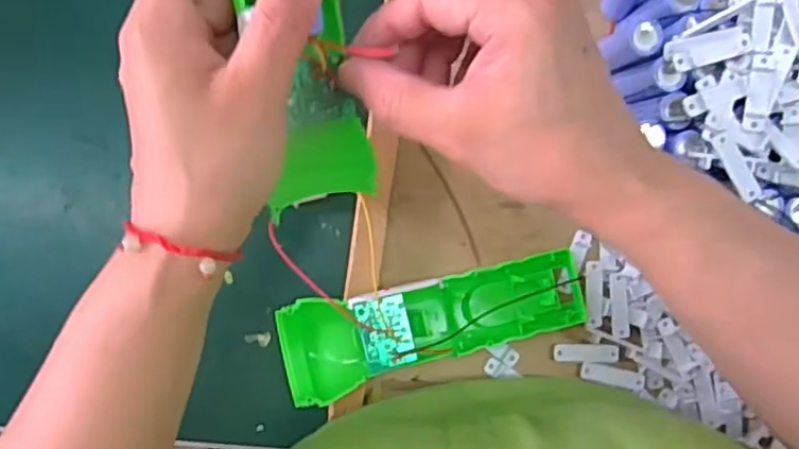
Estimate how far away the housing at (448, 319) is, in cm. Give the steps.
Endpoints: (281, 358), (584, 297)
Real span ≈ 16.7 cm
Span in pixels = √((584 − 281)² + (358 − 297)²) = 309 px
Focal length ≈ 680 px
Depth = focal length × real span / span in pixels = 680 × 16.7 / 309 = 36.8 cm
